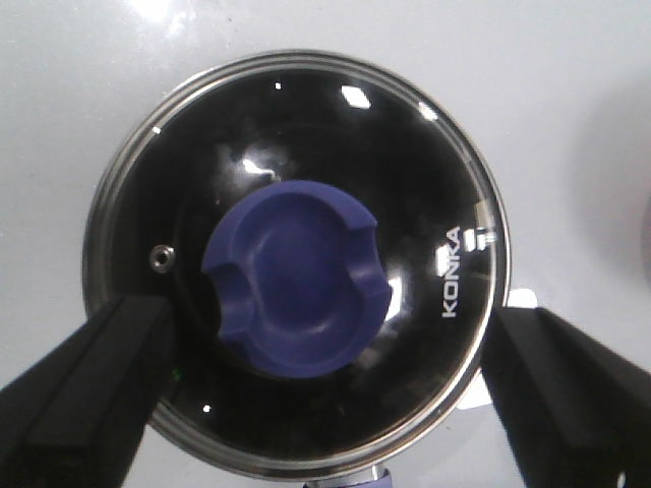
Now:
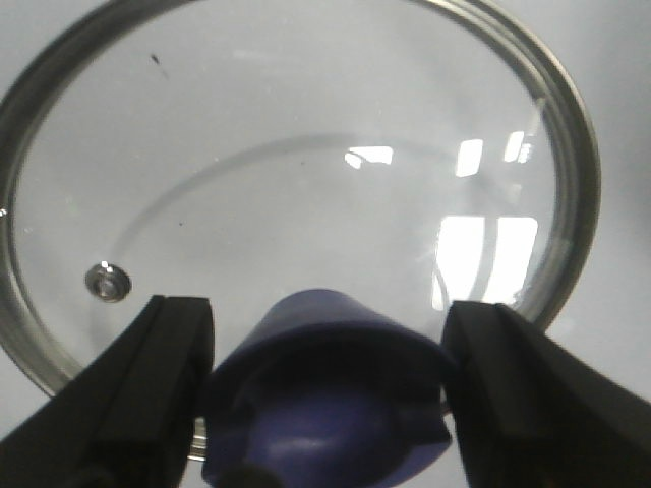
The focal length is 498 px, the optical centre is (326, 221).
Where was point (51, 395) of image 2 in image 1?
out of view
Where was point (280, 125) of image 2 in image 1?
out of view
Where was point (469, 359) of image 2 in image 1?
on the gripper
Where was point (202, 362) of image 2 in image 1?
on the gripper
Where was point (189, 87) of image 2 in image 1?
out of view
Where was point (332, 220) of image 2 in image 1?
out of view
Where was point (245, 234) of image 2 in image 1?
out of view
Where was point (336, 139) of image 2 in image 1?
out of view
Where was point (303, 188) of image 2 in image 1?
out of view
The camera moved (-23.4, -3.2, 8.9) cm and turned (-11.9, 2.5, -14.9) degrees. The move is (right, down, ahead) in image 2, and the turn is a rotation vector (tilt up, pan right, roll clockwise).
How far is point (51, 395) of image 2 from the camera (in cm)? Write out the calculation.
Match in image 1: out of view, so can't triangulate
Depth: about 18.6 cm
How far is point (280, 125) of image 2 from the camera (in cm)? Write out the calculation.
Match in image 1: out of view, so can't triangulate
Depth: about 18.2 cm
